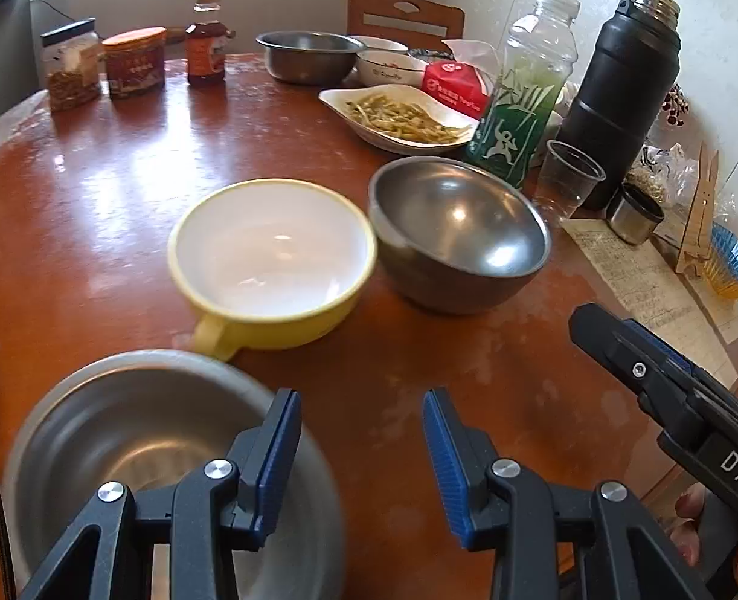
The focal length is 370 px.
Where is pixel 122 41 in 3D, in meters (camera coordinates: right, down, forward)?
(-0.345, -0.364, 0.336)

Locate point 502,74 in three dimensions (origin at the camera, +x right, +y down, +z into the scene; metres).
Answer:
(0.122, -0.206, 0.278)

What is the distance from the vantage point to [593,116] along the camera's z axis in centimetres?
31.7

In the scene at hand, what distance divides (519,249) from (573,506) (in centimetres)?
19.0

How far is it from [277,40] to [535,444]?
624 mm

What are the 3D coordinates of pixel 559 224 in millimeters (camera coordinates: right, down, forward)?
(198, -78, 343)

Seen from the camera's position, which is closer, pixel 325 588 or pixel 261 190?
pixel 325 588

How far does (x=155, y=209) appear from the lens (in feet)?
0.851

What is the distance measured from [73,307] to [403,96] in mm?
442

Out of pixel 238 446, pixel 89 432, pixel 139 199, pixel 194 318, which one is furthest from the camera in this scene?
pixel 139 199

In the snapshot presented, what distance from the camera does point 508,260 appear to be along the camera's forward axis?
9.19 inches

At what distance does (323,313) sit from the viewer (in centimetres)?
17.0

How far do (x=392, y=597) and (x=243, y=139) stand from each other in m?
0.401

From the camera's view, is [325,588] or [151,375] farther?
[151,375]

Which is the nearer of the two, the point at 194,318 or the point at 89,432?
the point at 89,432

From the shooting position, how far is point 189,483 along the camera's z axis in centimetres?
7.0

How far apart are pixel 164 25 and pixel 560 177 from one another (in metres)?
1.352

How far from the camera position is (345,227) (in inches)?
8.70

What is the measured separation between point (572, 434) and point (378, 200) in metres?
0.191

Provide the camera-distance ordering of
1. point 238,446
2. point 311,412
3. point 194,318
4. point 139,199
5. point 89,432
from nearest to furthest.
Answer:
1. point 238,446
2. point 89,432
3. point 311,412
4. point 194,318
5. point 139,199

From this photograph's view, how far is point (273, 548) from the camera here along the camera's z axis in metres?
0.128

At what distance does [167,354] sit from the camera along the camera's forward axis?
142mm

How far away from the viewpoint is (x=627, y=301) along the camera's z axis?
0.966 feet
